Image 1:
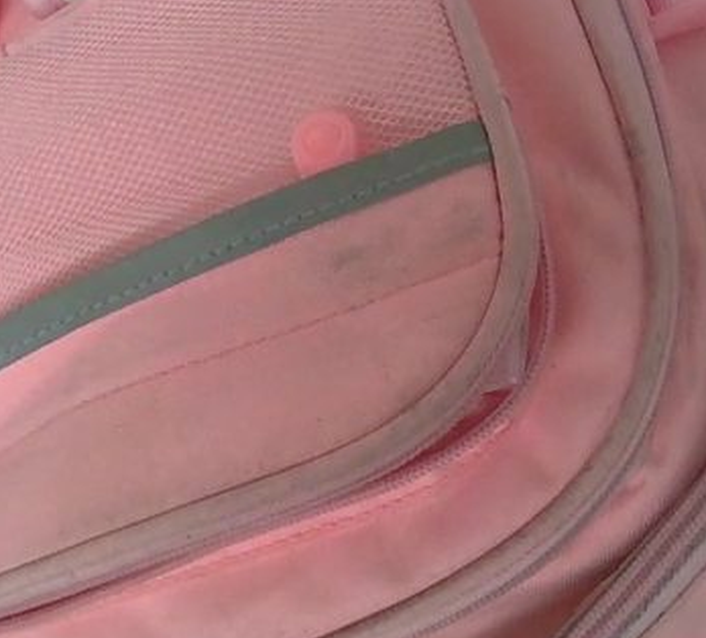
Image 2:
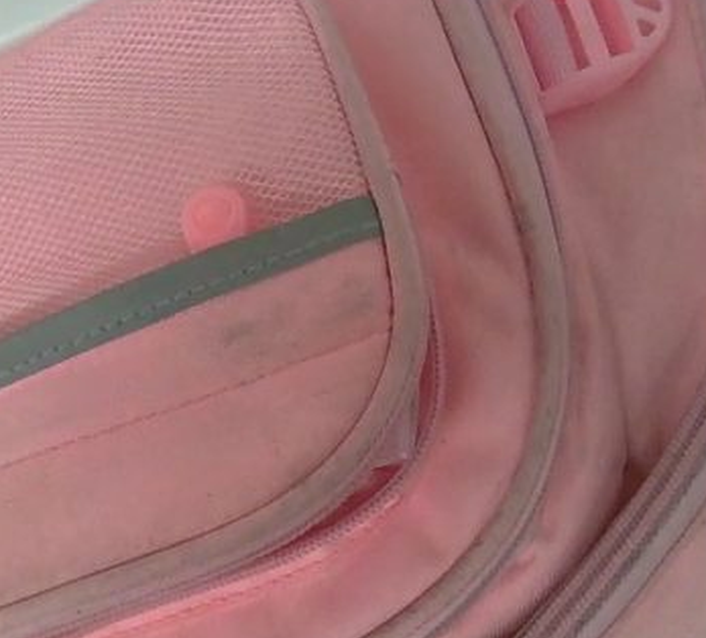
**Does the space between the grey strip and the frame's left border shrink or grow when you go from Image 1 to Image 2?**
Shrink

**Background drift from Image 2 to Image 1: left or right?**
Right

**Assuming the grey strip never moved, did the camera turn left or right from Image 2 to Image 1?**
Left

